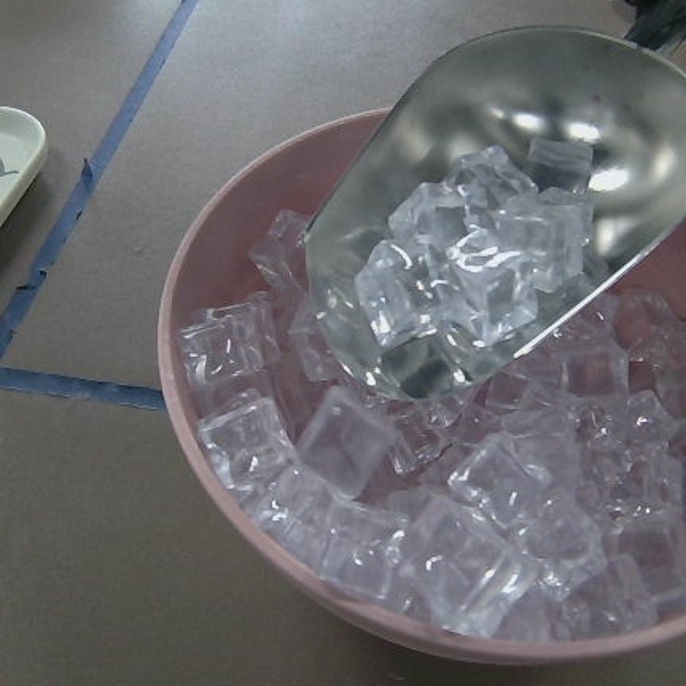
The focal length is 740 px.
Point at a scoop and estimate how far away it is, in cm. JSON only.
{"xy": [506, 88], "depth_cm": 25.4}
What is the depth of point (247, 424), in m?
0.218
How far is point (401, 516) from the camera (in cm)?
21.0
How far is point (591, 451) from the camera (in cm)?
23.6
